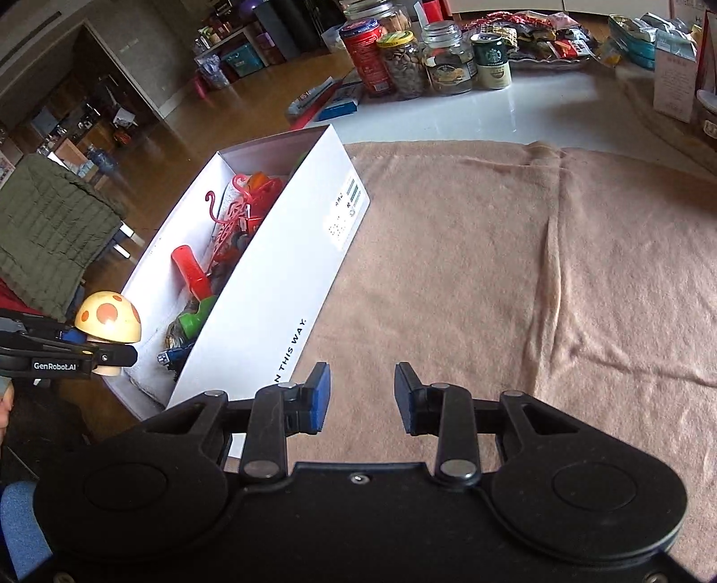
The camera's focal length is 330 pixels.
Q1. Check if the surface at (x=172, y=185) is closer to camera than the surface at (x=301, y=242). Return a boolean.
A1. false

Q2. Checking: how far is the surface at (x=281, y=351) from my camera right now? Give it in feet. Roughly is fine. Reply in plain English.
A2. Roughly 1 ft.

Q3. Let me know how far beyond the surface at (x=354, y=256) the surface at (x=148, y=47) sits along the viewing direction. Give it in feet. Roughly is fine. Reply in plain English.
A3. The surface at (x=148, y=47) sits 8 ft further back.

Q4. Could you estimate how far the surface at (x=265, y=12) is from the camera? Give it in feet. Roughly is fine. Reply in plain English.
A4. Looks like 6 ft.

